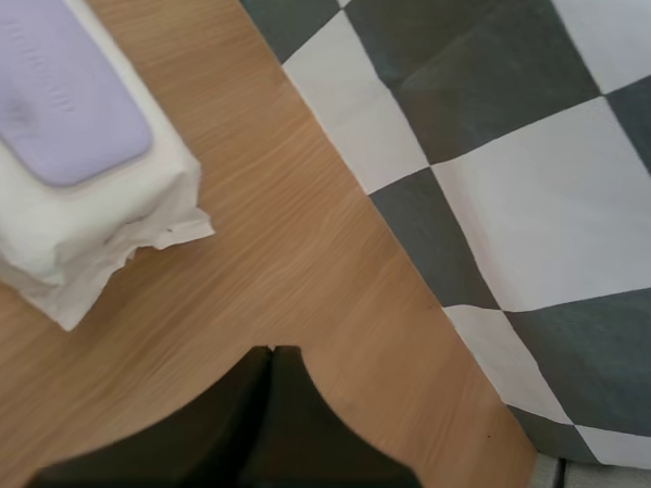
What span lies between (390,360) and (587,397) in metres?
0.189

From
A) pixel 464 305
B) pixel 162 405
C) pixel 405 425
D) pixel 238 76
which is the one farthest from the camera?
pixel 464 305

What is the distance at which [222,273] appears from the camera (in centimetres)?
32.0

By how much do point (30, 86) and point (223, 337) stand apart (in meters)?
0.193

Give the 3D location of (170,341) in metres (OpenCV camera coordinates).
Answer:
(-0.105, 0.067, 0.284)

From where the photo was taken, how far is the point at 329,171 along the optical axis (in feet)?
1.359

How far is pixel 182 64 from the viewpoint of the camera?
0.339 meters

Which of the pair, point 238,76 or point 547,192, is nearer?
point 547,192

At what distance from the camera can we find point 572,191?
29.6 cm

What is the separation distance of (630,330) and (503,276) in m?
0.103

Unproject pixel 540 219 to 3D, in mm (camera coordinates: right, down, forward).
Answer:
(166, -19, 323)

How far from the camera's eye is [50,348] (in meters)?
0.242

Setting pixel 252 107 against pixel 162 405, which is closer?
pixel 162 405

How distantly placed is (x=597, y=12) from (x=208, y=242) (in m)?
0.281

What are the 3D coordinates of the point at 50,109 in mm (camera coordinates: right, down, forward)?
(-132, -65, 200)

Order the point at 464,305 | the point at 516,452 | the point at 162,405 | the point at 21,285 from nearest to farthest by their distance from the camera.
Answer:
the point at 21,285 < the point at 162,405 < the point at 464,305 < the point at 516,452

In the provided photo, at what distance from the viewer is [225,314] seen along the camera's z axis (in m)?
0.314

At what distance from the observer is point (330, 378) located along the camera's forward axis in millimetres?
359

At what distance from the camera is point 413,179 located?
396 millimetres

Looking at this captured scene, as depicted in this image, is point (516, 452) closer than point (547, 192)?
No

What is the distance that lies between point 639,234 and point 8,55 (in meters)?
0.383

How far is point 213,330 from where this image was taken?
1.002 ft

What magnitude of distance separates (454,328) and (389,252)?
124 millimetres
